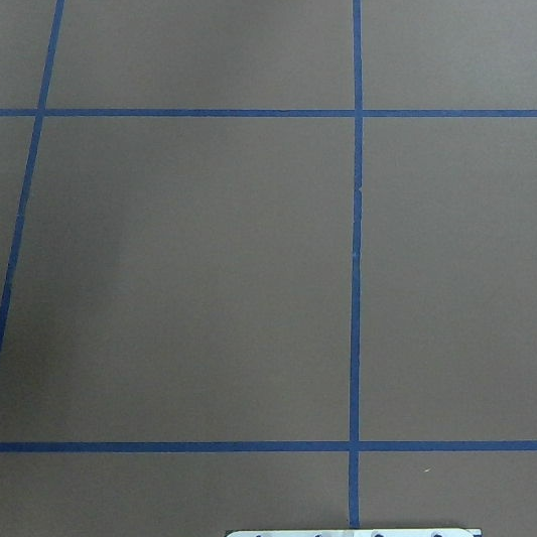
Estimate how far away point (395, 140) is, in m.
0.889
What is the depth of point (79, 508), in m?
0.733
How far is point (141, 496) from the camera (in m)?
0.738
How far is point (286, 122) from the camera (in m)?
0.894
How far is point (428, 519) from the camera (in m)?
0.733
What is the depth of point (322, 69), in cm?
92.7
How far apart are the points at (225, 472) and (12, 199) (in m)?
0.415
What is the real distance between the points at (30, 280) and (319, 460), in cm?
39.4
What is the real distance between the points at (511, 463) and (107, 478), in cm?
42.9
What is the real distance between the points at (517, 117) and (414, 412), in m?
0.388
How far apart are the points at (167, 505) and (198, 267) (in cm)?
25.7
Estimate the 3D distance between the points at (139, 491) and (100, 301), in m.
0.213
